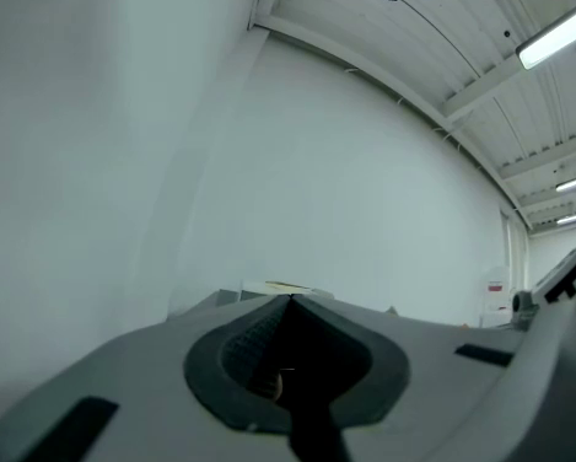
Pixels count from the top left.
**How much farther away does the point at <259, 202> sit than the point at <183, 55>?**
42.0 centimeters

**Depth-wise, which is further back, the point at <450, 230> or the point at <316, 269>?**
the point at <450, 230>

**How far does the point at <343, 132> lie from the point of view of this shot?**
100.0 centimeters

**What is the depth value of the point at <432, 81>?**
105.4 centimeters

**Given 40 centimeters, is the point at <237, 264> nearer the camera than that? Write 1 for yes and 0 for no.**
0

